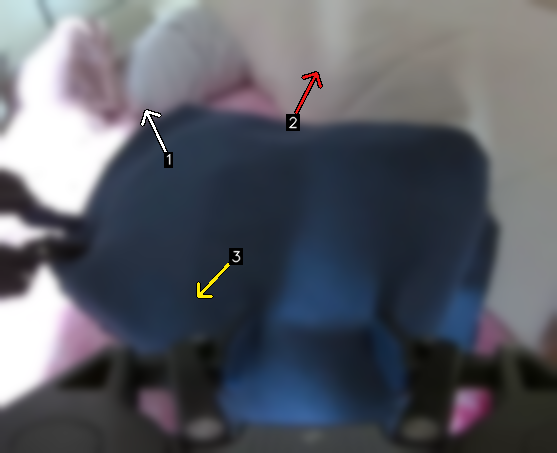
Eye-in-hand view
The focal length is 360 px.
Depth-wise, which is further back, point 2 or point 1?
Point 1
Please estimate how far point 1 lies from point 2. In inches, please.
16.6 inches
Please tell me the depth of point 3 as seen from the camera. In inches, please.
7.2 inches
